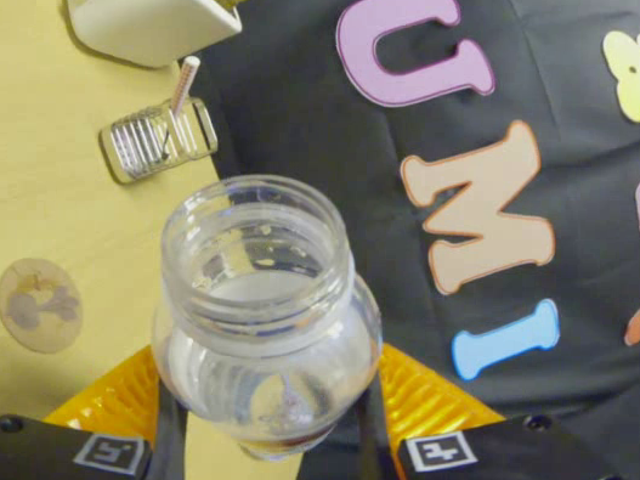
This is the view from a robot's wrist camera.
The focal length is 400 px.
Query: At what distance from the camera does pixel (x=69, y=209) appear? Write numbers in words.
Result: thirty-two centimetres
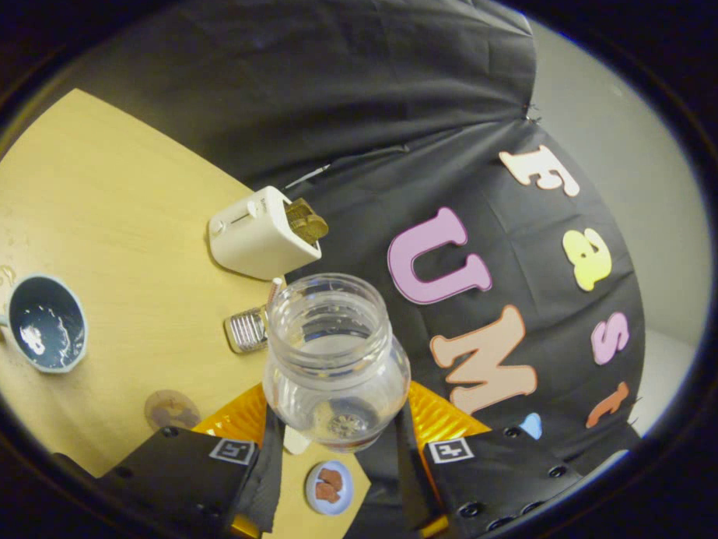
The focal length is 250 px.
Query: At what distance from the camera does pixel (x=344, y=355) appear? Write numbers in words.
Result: eight centimetres
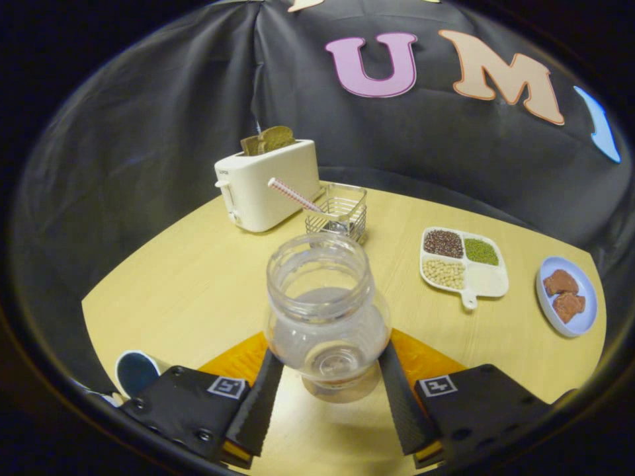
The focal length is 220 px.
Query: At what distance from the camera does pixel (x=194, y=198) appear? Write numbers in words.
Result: seventy-two centimetres
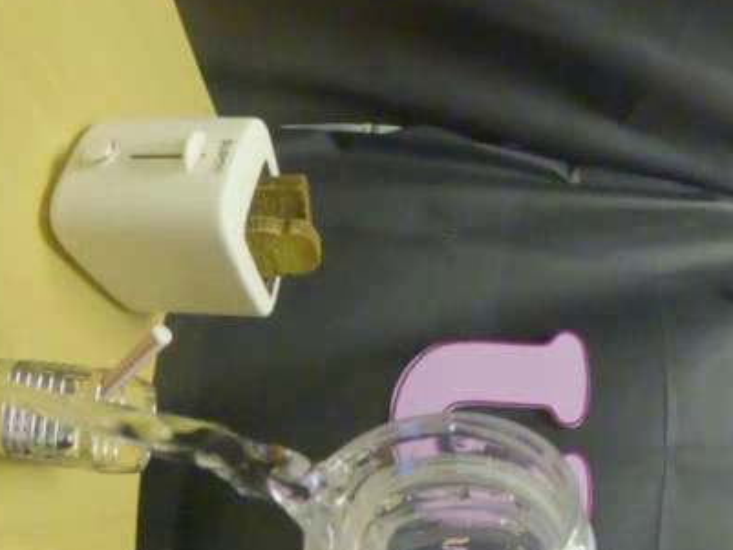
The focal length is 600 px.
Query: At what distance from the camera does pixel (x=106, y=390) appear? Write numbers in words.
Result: thirty-eight centimetres
